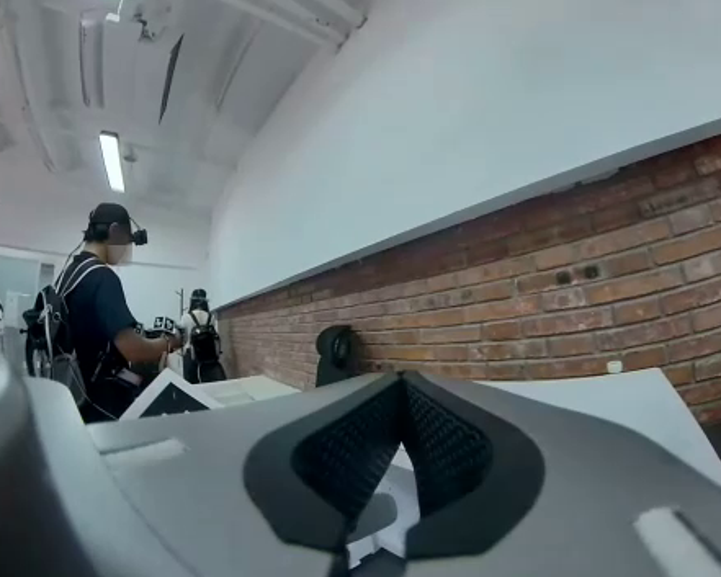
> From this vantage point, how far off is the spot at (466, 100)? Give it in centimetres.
55.5 cm
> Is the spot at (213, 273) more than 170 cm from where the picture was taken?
yes
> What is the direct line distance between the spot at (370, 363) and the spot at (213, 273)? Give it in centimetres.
315.4 cm
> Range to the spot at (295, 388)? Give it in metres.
1.643 m
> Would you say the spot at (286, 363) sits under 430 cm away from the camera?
yes
